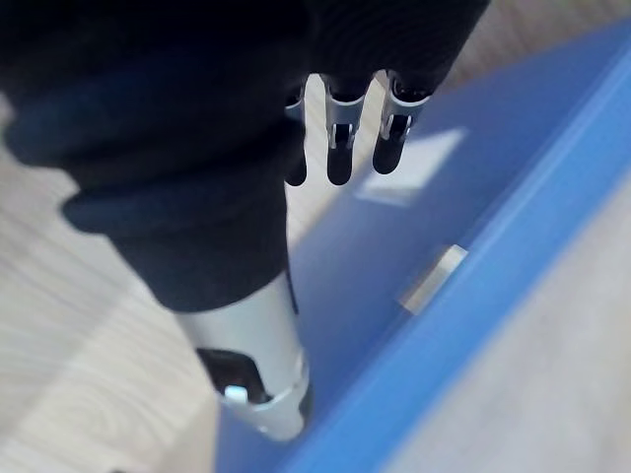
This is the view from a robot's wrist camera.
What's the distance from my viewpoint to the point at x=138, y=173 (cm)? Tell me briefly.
4.8 centimeters or so.
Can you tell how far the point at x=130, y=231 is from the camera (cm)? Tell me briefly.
Looks like 5.3 centimeters.
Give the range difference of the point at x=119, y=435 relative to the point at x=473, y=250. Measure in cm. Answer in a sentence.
The gap is 22.2 centimeters.
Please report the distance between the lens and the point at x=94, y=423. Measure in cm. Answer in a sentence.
Its depth is about 32.2 centimeters.
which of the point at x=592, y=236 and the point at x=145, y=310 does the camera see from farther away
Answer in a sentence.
The point at x=145, y=310 is more distant.
